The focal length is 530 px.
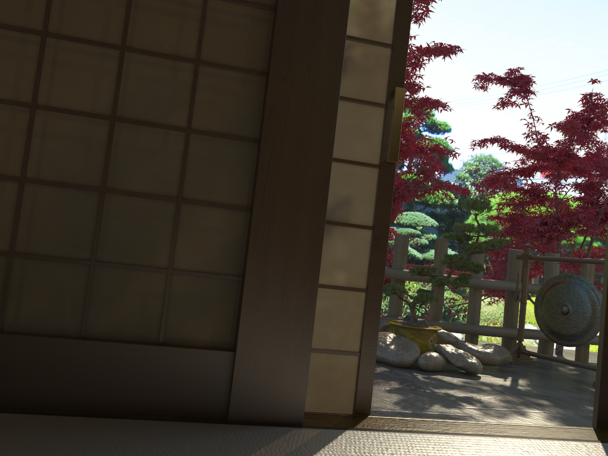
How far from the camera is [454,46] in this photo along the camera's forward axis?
431 cm

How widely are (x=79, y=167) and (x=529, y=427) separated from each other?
2.00 metres

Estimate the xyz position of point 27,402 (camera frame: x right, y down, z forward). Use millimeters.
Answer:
(-884, 556, 1681)

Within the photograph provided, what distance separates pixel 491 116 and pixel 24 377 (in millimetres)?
8527

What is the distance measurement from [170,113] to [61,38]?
1.41ft

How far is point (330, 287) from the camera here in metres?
2.05

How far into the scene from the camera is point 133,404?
1746 mm

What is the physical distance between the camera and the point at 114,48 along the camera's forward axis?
1824mm

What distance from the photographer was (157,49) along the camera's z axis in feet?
6.08

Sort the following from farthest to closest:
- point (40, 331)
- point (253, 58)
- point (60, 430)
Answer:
point (253, 58), point (40, 331), point (60, 430)

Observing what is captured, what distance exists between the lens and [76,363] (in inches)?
67.5

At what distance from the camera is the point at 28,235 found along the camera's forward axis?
1745 millimetres

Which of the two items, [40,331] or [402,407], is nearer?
[40,331]

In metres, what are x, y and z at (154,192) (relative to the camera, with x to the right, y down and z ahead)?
(-0.52, -0.12, 1.83)

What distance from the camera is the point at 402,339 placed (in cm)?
392

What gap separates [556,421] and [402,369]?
1143 mm

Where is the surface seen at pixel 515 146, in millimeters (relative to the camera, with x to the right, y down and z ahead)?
(2512, -972, 6266)

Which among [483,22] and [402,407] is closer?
[402,407]

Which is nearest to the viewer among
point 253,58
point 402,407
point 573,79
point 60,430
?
point 60,430

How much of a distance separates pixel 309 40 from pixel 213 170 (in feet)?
1.88

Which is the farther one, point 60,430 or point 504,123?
point 504,123

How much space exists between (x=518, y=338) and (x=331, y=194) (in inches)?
129

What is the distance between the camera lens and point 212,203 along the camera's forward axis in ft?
6.12
